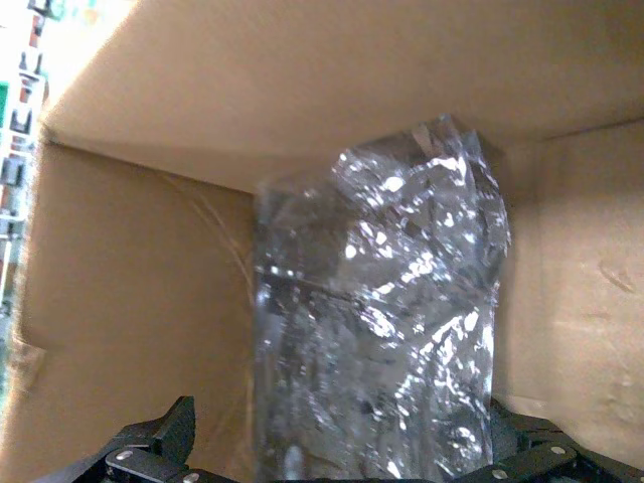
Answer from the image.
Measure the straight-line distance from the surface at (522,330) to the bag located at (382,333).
About 6.8 cm.
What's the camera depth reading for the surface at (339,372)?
About 22.7 cm.
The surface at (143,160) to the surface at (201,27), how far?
About 12.4 cm.
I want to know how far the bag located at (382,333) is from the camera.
About 21.3 cm.
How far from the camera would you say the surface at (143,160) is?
About 22.1 cm.
